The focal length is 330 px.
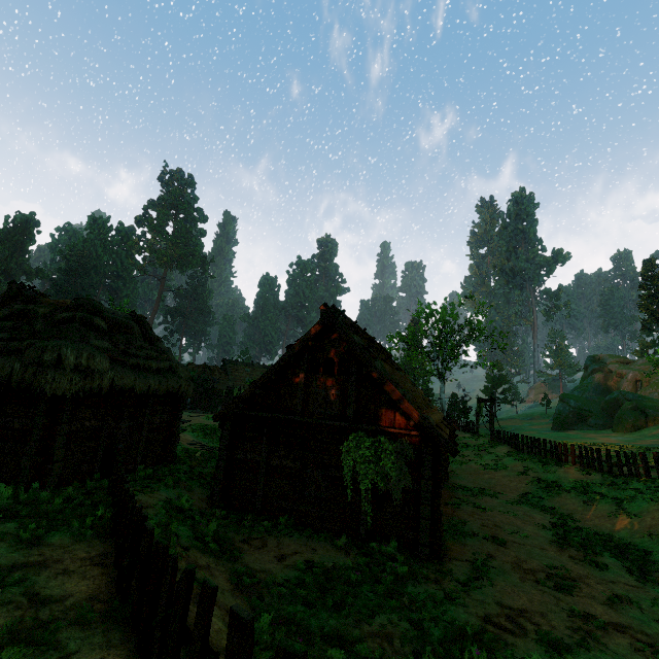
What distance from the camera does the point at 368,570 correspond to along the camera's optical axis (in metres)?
8.79

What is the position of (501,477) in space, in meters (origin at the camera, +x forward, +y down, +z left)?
(20.81, 9.33, -10.89)

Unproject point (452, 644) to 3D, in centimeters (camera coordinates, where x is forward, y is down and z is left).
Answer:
(652, 623, -244)

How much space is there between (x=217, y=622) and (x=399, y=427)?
7503 millimetres

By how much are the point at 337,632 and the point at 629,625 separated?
6963mm

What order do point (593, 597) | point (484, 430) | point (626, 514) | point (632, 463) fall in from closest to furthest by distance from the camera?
point (593, 597) → point (626, 514) → point (632, 463) → point (484, 430)

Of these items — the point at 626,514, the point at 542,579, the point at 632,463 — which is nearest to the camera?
the point at 542,579

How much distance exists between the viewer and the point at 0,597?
15.5 feet

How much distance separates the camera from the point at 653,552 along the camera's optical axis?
37.7 ft

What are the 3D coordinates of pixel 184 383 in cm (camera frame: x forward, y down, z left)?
(1507, 247, 662)

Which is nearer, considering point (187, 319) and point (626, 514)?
point (626, 514)

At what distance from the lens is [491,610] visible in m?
7.71

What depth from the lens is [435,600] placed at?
7.87m

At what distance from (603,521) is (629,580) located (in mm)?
5224

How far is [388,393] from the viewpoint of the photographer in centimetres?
1126

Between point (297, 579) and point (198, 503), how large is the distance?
535 cm

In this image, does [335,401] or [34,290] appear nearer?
[335,401]

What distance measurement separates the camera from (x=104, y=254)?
74.6m

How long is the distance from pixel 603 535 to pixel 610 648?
8.30m

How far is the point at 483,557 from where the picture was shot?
10.4m

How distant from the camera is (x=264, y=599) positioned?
24.0 ft

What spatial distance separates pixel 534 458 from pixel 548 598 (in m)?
15.7

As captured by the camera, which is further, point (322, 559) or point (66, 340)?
point (66, 340)
